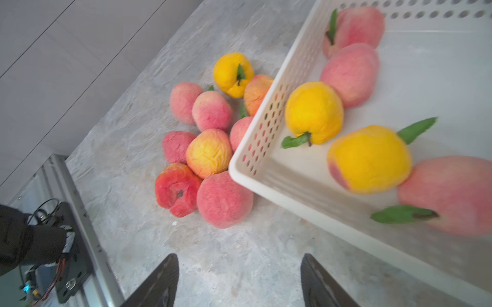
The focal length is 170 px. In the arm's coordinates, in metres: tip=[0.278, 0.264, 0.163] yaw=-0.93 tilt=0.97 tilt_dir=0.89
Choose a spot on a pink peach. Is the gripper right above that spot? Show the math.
Pink peach: pixel (224, 199)
Going straight down, the gripper lands at: (279, 258)
Error right in the image ≈ -0.051 m
Error up in the image ≈ 0.058 m
Image right, in the arm's axes = (cos(yaw), sin(yaw)) = (cos(-0.93), sin(-0.93)) = (0.598, -0.802)
Image up, in the arm's axes = (-sin(yaw), cos(yaw)) = (0.802, 0.598)
Move = error right · image right + error up · image up = -0.051 · (0.598, -0.802) + 0.058 · (0.802, 0.598) = (0.016, 0.076) m
New position = tip + move = (0.278, 0.264) + (0.016, 0.076) = (0.294, 0.340) m
Length of the move = √(0.016² + 0.076²) = 0.078 m
Lined up (within 0.02 m)? 0.078 ≥ 0.02, so no
